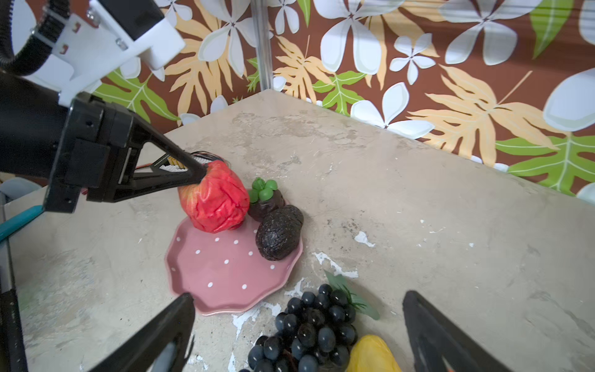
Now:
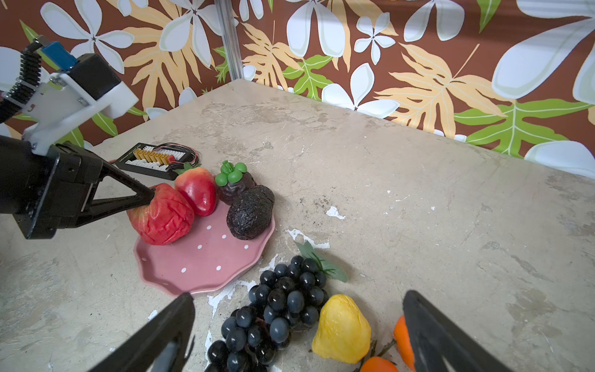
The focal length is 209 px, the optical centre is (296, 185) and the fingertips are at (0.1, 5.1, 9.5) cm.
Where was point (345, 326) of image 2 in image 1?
out of view
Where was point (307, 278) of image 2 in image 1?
[337, 312]
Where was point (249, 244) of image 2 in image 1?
[276, 264]
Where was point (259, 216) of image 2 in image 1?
[289, 239]
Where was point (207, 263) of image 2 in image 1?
[233, 280]
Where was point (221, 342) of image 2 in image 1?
[246, 371]
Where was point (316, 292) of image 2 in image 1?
[347, 330]
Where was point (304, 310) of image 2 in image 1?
[334, 350]
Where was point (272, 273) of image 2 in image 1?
[300, 302]
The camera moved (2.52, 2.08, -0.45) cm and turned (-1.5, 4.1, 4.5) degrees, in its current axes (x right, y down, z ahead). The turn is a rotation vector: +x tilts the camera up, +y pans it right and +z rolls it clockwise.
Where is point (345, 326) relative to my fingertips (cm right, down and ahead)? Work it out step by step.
Same point in image 1: out of view, so can't triangulate
Estimated depth ≈ 19.5 cm
Right of the camera ≈ 4.6 cm
Down from the camera ≈ 12.3 cm
From the fingertips = (right, down, depth) − fingertips = (4.6, 12.3, 19.5) − (0.1, 5.1, 9.5) = (4.5, 7.2, 10.0) cm
Between the fingers? no
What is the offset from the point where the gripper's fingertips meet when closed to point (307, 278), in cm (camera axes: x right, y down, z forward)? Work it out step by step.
Same point in image 1: (337, 312)
Lens distortion: small
With the camera's turn undone = (337, 312) rotated by (1.5, -4.1, -4.5) degrees = (330, 300)
Shift in x = 330 − 307 = 23 px
Pixels from centre = 330 − 296 = 34 px
Depth = (focal length × move right − pixels from centre × move ahead) ÷ shift = (209 × 2.52 − 34 × (-0.45)) ÷ 23 = (526.68 − (-15.3)) ÷ 23 = 541.98 ÷ 23 = 23.6 cm
Right of the camera ≈ 1.3 cm
Down from the camera ≈ 9.8 cm
From the fingertips = (right, down, depth) − fingertips = (1.3, 9.8, 23.6) − (0.1, 5.1, 9.5) = (1.2, 4.7, 14.1) cm
Between the fingers? no
